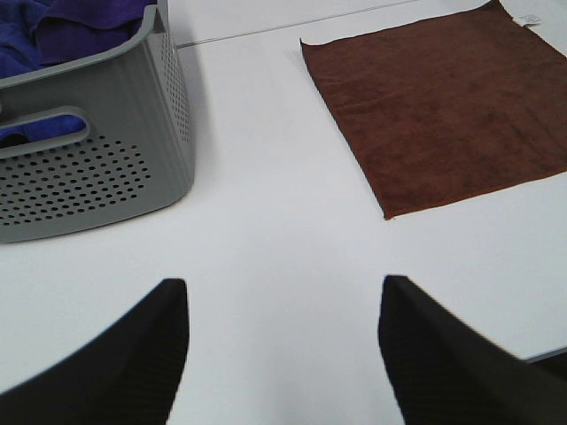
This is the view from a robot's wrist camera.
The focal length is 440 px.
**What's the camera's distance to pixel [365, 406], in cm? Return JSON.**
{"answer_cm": 33.4}

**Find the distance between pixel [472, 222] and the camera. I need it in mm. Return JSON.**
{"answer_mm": 435}

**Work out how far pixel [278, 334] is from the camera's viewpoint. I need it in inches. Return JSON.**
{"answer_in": 14.8}

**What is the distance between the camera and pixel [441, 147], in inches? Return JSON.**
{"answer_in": 19.8}

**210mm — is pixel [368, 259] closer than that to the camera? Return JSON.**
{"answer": false}

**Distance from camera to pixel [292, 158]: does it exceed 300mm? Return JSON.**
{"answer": true}

